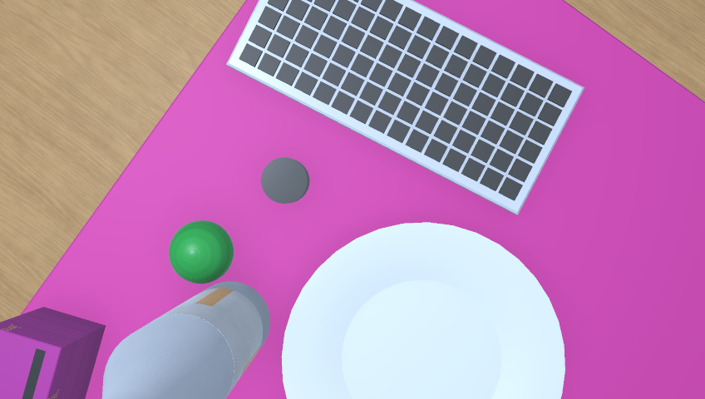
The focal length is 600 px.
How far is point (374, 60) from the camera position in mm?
543

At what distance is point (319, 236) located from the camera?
0.561 m

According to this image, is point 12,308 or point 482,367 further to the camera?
point 12,308

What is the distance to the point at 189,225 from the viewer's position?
522 millimetres

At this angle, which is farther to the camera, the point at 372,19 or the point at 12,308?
the point at 12,308

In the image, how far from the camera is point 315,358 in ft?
1.808

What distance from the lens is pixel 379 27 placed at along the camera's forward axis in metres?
0.539

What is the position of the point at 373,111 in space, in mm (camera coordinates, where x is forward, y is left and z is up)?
(543, -19, 80)

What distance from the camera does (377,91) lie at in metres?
0.540

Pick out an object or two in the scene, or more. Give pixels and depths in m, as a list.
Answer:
- ball [201, 252]: 0.508 m
- cylinder [285, 180]: 0.539 m
- keyboard [414, 87]: 0.539 m

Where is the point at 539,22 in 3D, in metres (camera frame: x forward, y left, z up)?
(0.552, -0.173, 0.165)

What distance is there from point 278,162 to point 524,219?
0.234m

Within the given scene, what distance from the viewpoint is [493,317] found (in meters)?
0.552

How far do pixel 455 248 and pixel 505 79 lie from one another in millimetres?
160

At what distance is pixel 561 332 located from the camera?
21.86 inches

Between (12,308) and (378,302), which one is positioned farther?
(12,308)

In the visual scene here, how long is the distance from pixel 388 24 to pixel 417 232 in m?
0.190

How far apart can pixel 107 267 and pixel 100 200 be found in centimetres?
100.2
